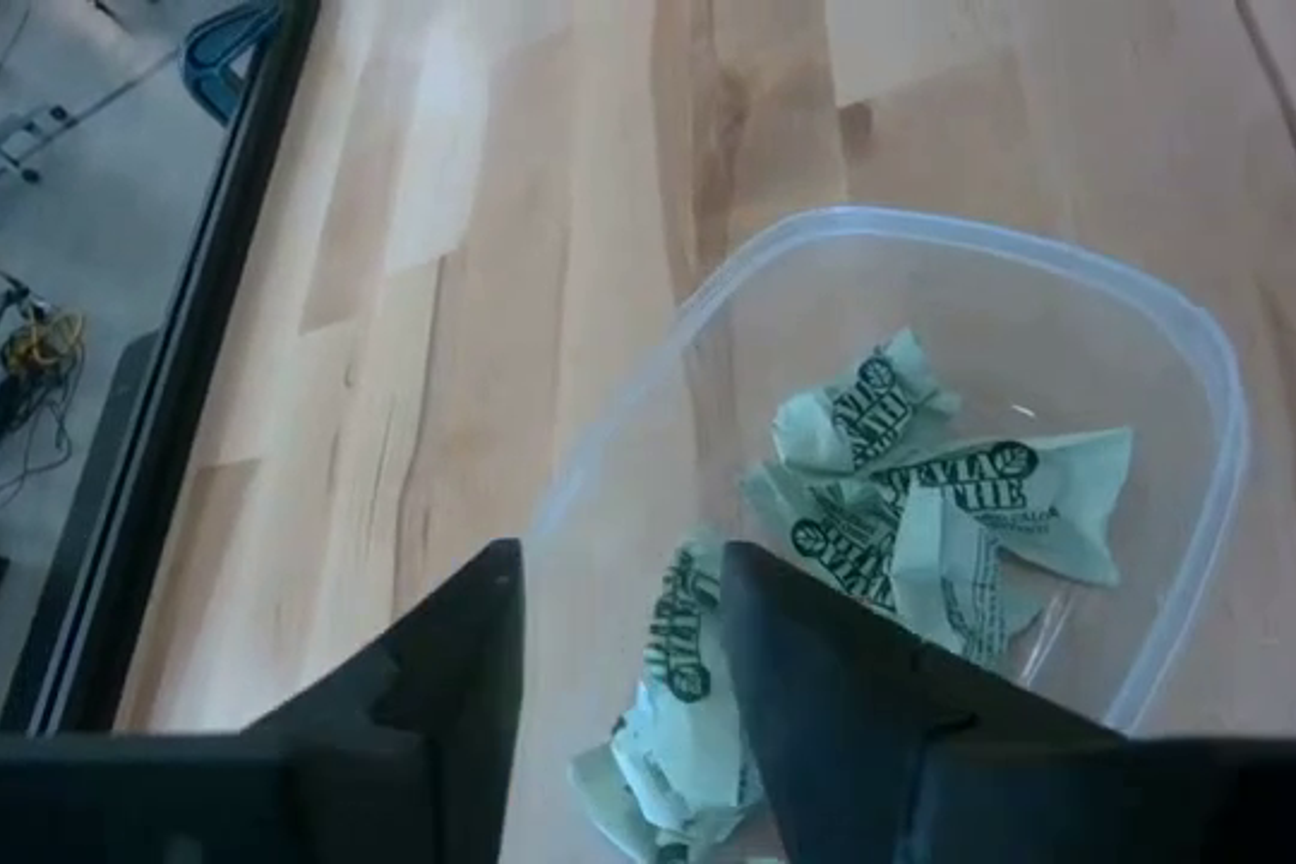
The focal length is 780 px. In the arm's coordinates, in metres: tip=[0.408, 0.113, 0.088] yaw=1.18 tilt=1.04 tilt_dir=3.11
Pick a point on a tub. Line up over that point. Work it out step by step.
Tub: pixel (1196, 382)
Spot straight below the gripper: (793, 700)
Error right in the picture ≈ 0.088 m
Error up in the picture ≈ 0.046 m
Picture right, in the arm's axes = (cos(yaw), sin(yaw)) = (cos(1.18), sin(1.18)) = (0.381, 0.925)
Picture up, in the arm's axes = (-sin(yaw), cos(yaw)) = (-0.925, 0.381)
Move = error right × picture right + error up × picture up = 0.088 × (0.381, 0.925) + 0.046 × (-0.925, 0.381) = (-0.009, 0.099) m
Goal = tip + move = (0.408, 0.113) + (-0.009, 0.099) = (0.399, 0.212) m
Distance to move = √((-0.009)² + 0.099²) = 0.099 m
Already lined up (within 0.02 m)? 0.099 ≥ 0.02, so no
